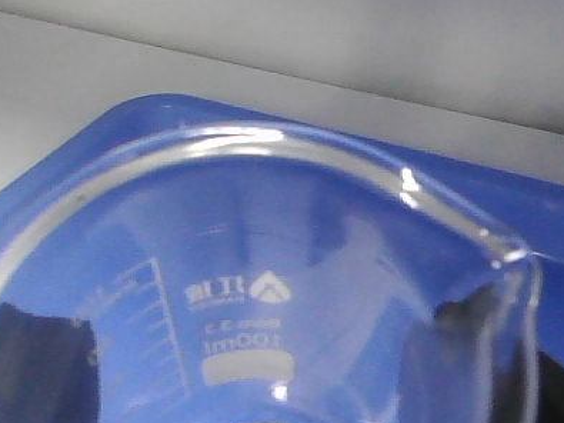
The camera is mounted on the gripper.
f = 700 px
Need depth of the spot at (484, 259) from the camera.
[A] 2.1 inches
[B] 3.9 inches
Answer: B
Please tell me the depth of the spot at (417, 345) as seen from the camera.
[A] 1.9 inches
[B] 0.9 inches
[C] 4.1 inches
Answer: C
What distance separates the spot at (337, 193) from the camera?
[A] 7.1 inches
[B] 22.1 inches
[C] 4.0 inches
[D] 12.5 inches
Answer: C
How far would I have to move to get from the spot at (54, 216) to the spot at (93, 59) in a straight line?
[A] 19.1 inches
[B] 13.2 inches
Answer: A
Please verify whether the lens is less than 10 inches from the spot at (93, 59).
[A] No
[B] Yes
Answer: A
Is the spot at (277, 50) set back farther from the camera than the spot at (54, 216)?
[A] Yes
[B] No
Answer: A
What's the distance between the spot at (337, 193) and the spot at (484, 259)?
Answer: 0.9 inches
